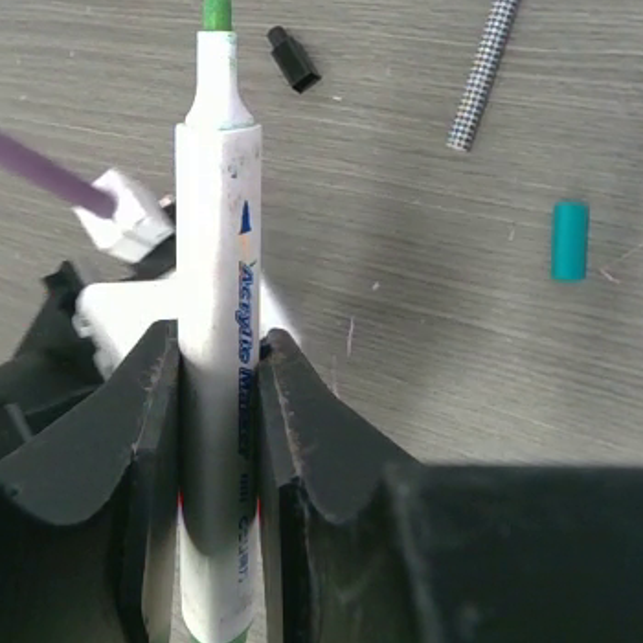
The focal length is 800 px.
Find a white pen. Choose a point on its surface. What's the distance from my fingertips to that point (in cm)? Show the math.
Where the fingertips would meet: at (216, 341), depth ≈ 14.9 cm
White pen: at (217, 133), depth ≈ 11.2 cm
Forward = object depth - fingertip depth = 11.2 - 14.9 = -3.7 cm
Right of the fingertips ≈ 0.1 cm
Down from the fingertips ≈ -3.4 cm
Distance = sqrt(forward^2 + right^2 + down^2) = sqrt((-3.7)^2 + 0.1^2 + (-3.4)^2) = 5.0 cm
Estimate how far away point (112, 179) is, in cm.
21.7
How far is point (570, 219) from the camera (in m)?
0.310
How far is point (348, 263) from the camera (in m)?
0.364
